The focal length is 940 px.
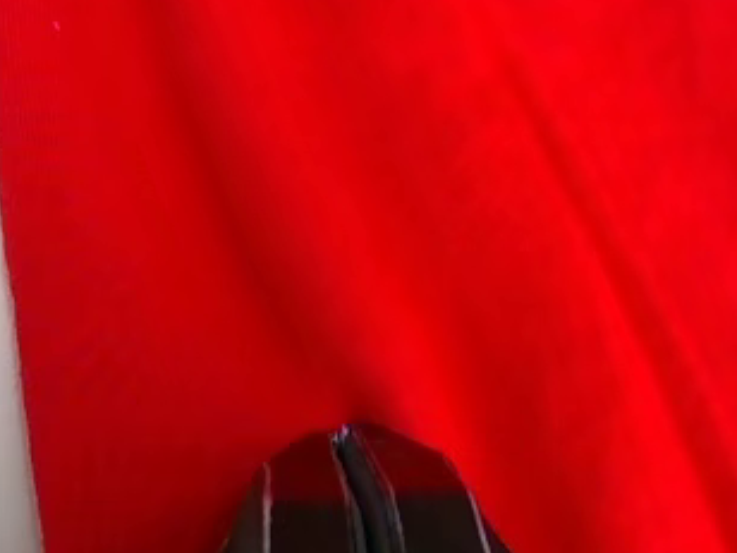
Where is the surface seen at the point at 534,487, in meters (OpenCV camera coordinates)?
(0.017, 0.021, 0.094)

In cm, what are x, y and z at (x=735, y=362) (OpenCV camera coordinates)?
(4.0, 1.0, 10.6)

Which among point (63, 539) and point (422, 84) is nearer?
point (63, 539)

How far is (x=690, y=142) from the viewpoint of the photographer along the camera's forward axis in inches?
4.77

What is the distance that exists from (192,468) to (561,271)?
0.151 ft

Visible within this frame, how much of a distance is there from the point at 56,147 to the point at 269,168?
25 mm

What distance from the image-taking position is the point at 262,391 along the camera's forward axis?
0.096 metres

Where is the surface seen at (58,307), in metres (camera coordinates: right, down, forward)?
(-0.033, 0.003, 0.099)

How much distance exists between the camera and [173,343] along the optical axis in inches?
3.85

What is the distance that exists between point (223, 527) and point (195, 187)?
3.9 centimetres

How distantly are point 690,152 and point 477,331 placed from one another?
0.130 feet

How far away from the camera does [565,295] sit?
105mm

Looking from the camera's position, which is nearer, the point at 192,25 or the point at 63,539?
the point at 63,539

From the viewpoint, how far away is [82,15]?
0.117m

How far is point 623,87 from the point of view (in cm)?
12.4

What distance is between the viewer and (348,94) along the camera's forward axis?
11.5 centimetres

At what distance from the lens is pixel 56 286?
0.100 m

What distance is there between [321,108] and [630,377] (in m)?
0.047

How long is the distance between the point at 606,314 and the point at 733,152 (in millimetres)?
32

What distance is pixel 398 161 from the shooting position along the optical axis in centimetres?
11.1
